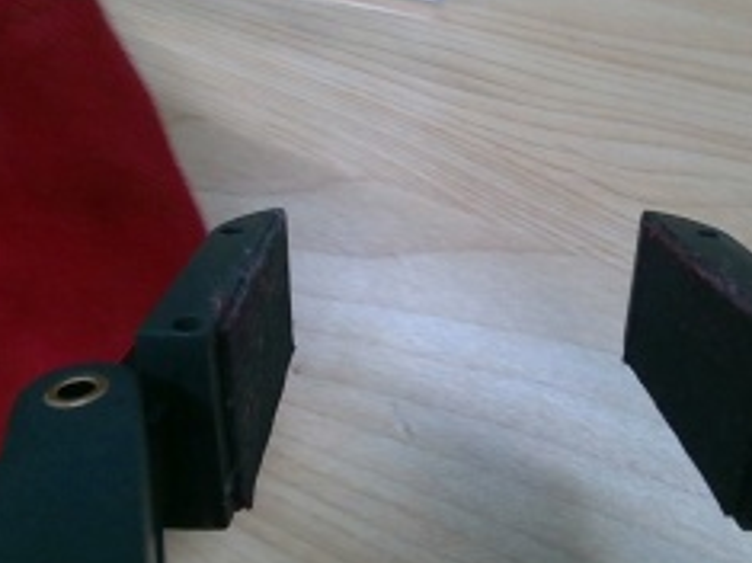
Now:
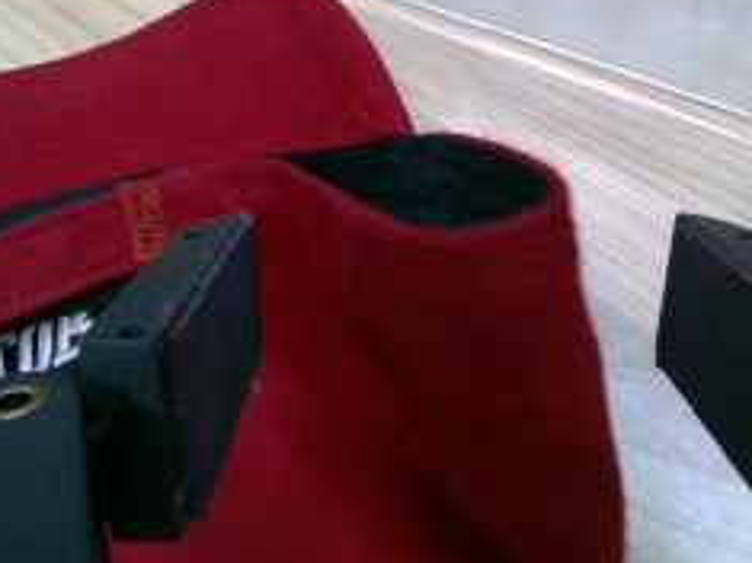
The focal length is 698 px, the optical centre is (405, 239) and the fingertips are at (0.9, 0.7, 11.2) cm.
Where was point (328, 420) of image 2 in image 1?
[31, 271]
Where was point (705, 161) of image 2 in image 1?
[372, 34]
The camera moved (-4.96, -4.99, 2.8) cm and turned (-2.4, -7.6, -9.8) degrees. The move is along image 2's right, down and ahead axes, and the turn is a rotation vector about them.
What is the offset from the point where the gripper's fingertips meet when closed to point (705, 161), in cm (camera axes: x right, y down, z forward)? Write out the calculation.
Match in image 1: (372, 34)
Lens distortion: small
Without the rotation = (372, 34) rotated by (2.4, 7.6, 9.8) degrees = (503, 6)
Shift in x = 503 - 705 = -202 px
Pixels from centre = 503 - 405 = 98 px
Depth = (focal length * move right - pixels from centre * move ahead) / shift = (698 * (-4.96) - 98 * 2.8) / (-202) = (-3462.08 - 274.4) / (-202) = -3736.48 / (-202) = 18.5 cm
Right of the camera = (x - centre x) * depth / focal length = (705 - 405) * 18.5 / 698 = 8.0 cm
Down from the camera = (y - centre y) * depth / focal length = (161 - 239) * 18.5 / 698 = -2.1 cm
From the fingertips = (right, down, depth) - fingertips = (8.0, -2.1, 18.5) - (0.9, 0.7, 11.2) = (7.1, -2.8, 7.3) cm
Between the fingers? no
